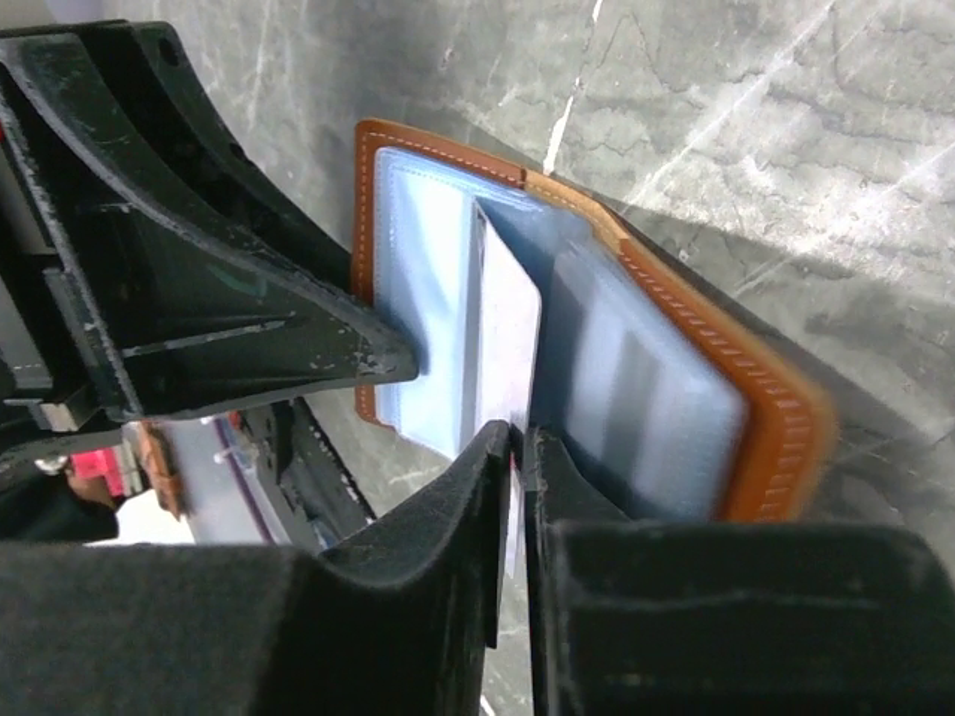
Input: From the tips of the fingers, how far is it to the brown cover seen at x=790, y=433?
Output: The gap is 62 mm.
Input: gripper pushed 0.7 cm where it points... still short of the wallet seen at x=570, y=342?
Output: yes
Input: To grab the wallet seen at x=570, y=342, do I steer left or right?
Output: I'd say right.
